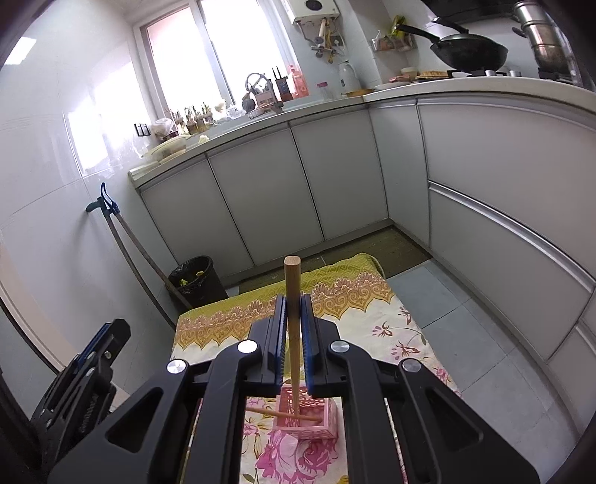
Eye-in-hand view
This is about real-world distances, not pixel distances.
Point x=399, y=129 and point x=298, y=164 are 49 cm apart.
The distance of point x=258, y=359 from point x=345, y=219 is about 119 cm.
The depth of point x=357, y=76 is 124 cm.
The actual distance between point x=275, y=204 and point x=168, y=211 is close to 55 cm.
As far as I can tell, point x=345, y=219 is 122 cm from the camera.
From the viewpoint of this photo, point x=258, y=359 is 8 cm away.
The picture puts point x=168, y=211 at a depth of 102 cm.
From the camera's viewpoint, the closer of point x=275, y=204 and point x=399, y=129 is point x=399, y=129.
